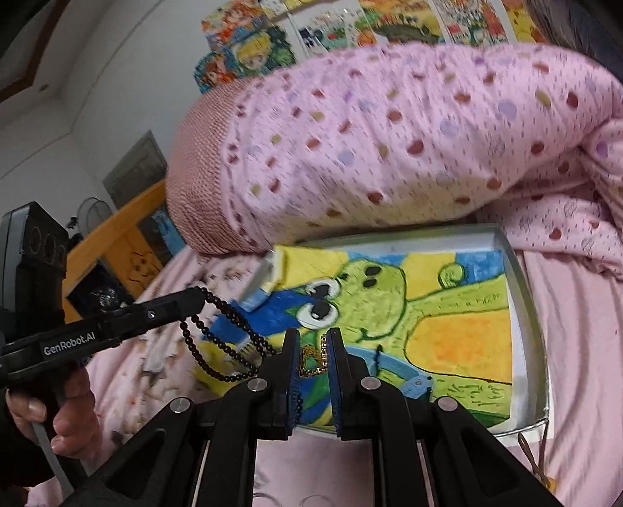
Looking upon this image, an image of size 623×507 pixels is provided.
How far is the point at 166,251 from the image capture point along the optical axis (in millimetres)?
1637

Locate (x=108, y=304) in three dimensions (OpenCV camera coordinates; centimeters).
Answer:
(-159.0, 36.5, 146.2)

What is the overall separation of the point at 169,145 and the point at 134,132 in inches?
13.96

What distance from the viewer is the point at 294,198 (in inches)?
12.48

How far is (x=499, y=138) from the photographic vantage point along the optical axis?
0.170 m

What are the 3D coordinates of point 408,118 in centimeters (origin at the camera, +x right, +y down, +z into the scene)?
(10.2, -14.6, 22.7)

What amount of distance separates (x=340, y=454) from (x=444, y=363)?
0.125 meters

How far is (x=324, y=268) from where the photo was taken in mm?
368

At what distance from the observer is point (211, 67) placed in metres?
0.861

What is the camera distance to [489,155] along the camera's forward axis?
18.6 cm

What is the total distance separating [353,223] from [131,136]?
1673 millimetres

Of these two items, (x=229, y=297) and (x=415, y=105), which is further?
(x=229, y=297)

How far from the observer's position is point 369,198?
275 mm

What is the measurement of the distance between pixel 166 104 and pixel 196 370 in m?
1.375

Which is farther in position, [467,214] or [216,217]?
[216,217]

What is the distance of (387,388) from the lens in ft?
0.220

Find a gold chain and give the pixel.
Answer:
(311, 359)
